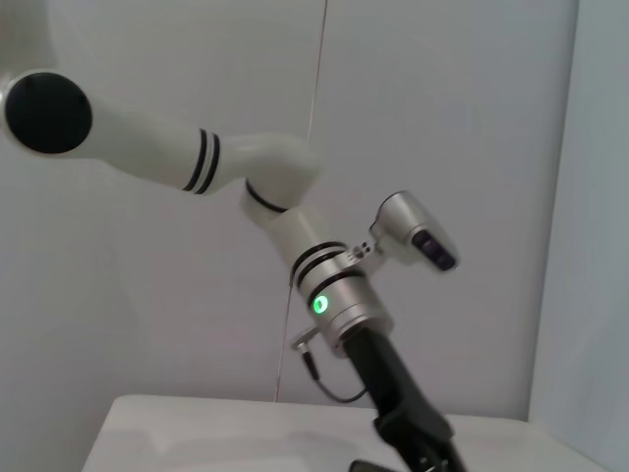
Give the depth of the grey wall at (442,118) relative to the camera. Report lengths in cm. 85.2
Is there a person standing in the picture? No, there is no person in the picture.
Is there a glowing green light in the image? Yes, there is.
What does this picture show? A white robot arm with black rings and a dark gripper reaches down over a white surface in front of pale grey walls.
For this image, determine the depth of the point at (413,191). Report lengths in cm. 85.2
